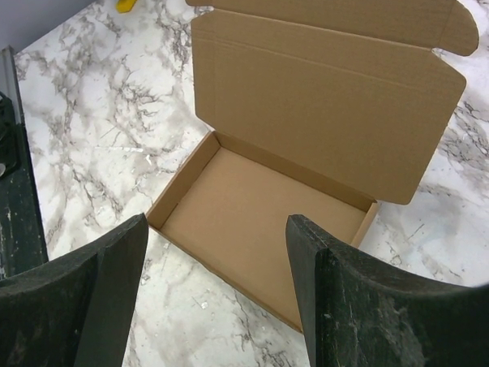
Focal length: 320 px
lateral correction for the box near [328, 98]:
Right by 0.09 m.
the lid L/R of the fingertips:
Right.
sensor-to-lid distance:
0.26 m.
remaining stroke from fingertips to the box:
0.14 m.
